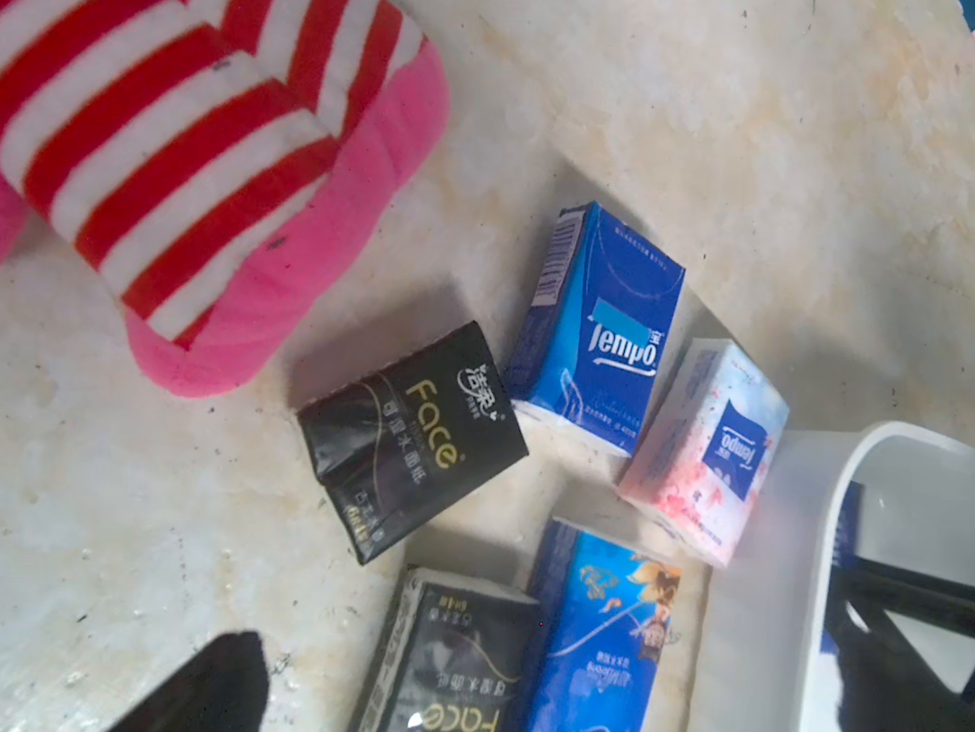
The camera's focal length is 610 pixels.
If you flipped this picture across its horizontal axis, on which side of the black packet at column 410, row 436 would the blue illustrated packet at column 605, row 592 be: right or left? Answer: right
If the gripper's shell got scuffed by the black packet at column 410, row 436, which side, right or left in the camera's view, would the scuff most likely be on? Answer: left
